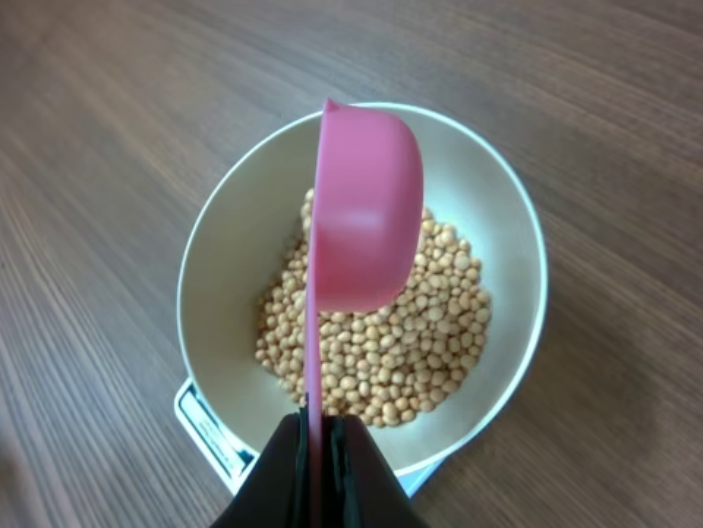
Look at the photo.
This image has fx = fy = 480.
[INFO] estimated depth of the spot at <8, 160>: 482 millimeters
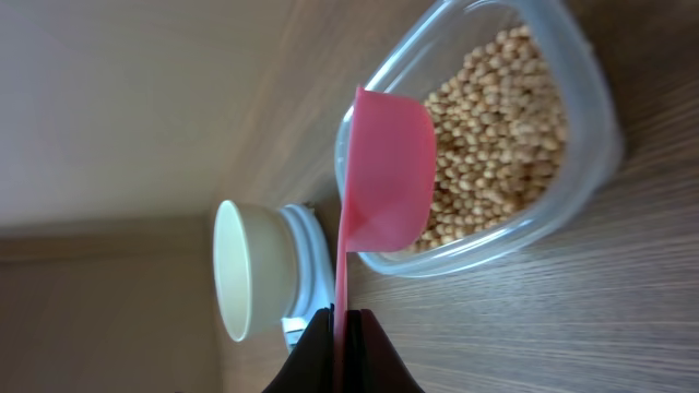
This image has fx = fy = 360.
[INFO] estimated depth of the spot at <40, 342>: 914 millimeters
